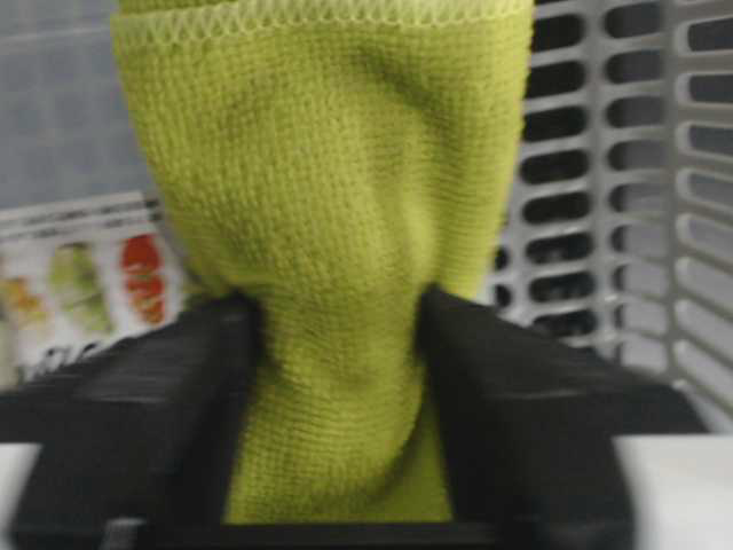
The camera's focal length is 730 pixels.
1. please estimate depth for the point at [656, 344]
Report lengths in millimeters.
approx. 265 mm
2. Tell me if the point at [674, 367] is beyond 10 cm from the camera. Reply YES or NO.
YES
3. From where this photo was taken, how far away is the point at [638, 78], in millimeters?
approx. 229 mm
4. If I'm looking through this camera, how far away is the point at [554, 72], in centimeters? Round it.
approx. 23 cm
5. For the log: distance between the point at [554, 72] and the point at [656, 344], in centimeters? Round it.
approx. 11 cm
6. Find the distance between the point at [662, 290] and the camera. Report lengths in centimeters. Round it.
approx. 26 cm
